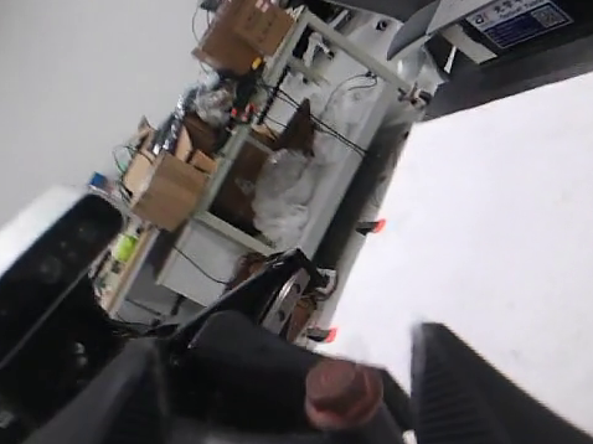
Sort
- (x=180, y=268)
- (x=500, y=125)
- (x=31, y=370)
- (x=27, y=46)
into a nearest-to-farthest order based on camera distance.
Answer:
1. (x=31, y=370)
2. (x=500, y=125)
3. (x=180, y=268)
4. (x=27, y=46)

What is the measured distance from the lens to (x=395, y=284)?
2.188 feet

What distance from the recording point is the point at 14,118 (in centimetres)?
322.5

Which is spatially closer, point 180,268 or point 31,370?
point 31,370

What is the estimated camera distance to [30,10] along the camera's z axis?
3192 mm

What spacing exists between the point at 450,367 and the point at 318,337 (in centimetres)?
65.4

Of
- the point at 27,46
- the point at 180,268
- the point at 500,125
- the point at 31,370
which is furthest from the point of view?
the point at 27,46

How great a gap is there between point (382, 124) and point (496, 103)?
1806mm

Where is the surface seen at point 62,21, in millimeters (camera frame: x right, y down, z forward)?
(-1263, -1083, 3239)

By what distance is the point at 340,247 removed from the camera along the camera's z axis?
2547 mm

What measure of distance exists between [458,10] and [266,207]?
186.7cm

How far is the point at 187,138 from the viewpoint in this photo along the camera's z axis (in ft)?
7.30

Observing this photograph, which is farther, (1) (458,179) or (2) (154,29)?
(2) (154,29)

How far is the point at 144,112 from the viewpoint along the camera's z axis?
11.104 ft

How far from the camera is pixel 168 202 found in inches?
87.49

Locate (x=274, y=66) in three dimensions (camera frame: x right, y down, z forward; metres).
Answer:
(-0.079, -0.567, 2.195)

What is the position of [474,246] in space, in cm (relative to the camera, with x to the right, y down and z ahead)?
(16.9, 2.3, 58.6)

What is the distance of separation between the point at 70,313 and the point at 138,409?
15.3cm

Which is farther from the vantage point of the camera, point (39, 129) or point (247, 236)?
point (39, 129)

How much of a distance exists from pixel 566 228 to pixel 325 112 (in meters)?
2.05

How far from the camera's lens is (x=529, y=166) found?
58.0 centimetres

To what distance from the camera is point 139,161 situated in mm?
2935

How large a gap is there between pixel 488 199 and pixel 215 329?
0.44 metres
